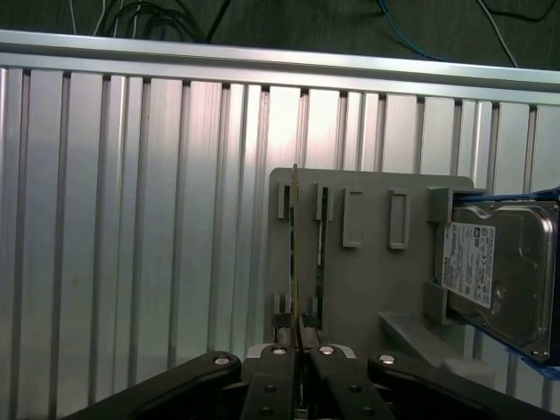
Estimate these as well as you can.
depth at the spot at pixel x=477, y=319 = 28 centimetres
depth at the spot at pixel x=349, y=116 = 36 centimetres
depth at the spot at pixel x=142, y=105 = 36 centimetres
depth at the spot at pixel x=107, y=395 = 35 centimetres
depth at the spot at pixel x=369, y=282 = 35 centimetres
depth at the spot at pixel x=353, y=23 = 119 centimetres
